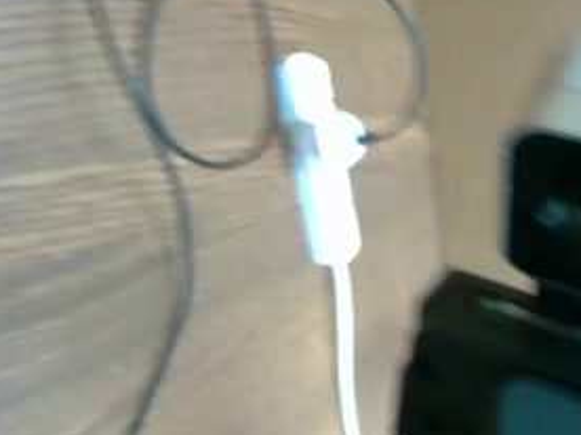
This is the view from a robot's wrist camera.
How far is point (x=291, y=230) located from point (x=19, y=181)?
A: 29 centimeters B: 19 centimeters
Answer: A
Depth check: is point (x=318, y=190) in front of point (x=169, y=99) from the camera's point of view?
A: No B: Yes
Answer: A
What's the camera's distance to point (x=466, y=177)?
A: 97 centimeters B: 54 centimeters
Answer: A
